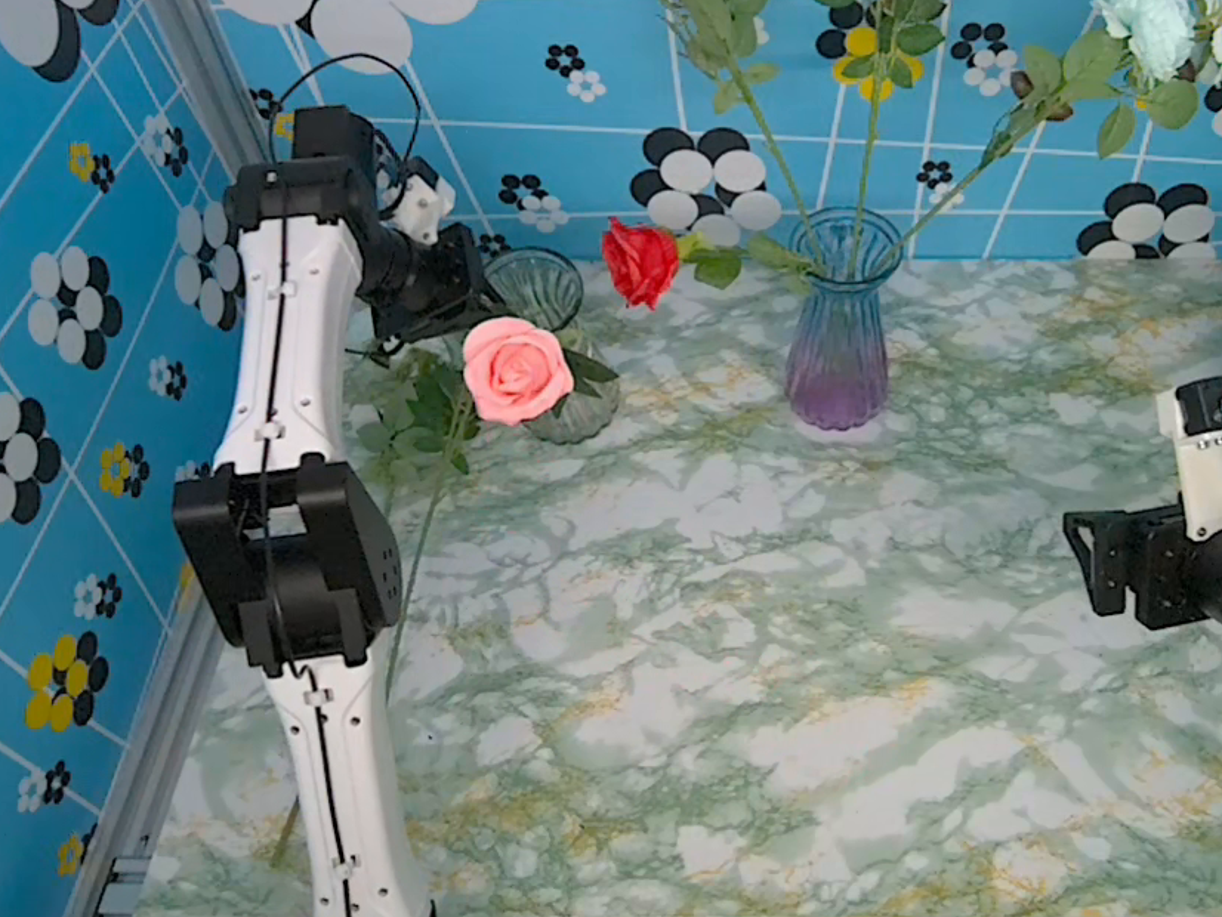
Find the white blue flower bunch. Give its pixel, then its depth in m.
(1151, 46), 0.752 m
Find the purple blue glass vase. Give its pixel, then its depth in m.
(841, 351), 1.077 m
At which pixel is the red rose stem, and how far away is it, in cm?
(724, 265), 88.4 cm
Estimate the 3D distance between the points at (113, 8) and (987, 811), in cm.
98.3
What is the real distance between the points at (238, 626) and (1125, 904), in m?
0.657
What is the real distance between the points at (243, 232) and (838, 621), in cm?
57.5
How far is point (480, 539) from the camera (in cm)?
102.2
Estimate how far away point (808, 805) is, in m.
0.869
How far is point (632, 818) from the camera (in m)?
0.858
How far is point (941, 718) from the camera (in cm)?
91.3
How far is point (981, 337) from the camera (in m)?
1.182
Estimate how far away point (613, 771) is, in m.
0.886
